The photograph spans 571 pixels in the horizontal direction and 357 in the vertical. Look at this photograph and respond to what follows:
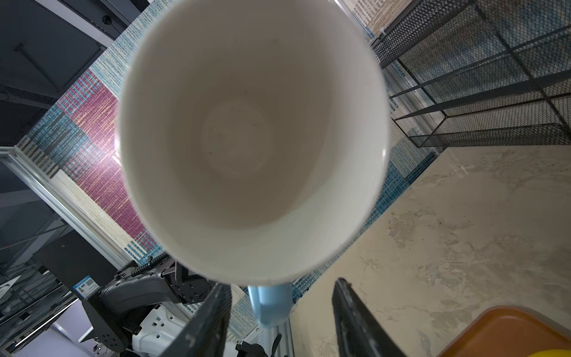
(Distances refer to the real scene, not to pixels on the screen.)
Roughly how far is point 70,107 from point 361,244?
38.33 inches

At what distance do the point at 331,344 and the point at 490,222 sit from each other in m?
0.396

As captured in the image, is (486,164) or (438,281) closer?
(438,281)

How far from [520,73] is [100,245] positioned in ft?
3.805

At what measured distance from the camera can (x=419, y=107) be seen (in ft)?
2.125

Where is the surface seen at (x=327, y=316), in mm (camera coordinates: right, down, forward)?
(114, 330, 503)

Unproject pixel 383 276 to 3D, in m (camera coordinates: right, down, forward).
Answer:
(0.237, 0.220, 0.471)

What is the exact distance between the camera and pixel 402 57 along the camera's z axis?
592 mm

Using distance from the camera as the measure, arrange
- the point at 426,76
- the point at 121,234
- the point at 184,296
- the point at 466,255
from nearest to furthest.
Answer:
1. the point at 184,296
2. the point at 466,255
3. the point at 426,76
4. the point at 121,234

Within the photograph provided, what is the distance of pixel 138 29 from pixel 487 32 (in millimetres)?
886

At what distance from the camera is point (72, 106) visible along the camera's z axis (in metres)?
0.617

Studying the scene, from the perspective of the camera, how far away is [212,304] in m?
0.074

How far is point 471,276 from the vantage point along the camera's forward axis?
0.339m

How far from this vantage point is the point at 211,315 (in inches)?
2.73

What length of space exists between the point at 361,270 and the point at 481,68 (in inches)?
20.87

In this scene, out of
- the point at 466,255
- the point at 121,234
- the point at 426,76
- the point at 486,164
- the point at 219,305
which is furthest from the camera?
the point at 121,234

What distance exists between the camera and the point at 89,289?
0.694 meters

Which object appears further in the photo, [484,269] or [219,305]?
[484,269]

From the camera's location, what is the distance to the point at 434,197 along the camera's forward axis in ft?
1.736

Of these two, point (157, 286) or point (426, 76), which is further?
point (426, 76)

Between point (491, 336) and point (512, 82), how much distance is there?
0.467m

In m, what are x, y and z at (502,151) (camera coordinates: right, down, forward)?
(0.524, -0.055, 0.477)

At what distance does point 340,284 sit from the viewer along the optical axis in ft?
0.274
